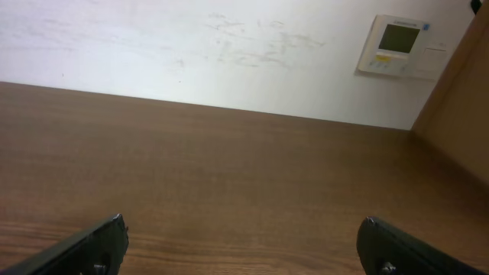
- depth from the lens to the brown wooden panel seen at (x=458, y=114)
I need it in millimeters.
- 587 mm
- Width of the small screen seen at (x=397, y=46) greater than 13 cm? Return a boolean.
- false
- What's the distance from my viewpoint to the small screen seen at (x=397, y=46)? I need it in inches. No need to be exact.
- 23 in
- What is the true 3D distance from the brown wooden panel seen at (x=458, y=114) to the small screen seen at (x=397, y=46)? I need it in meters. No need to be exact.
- 0.22 m
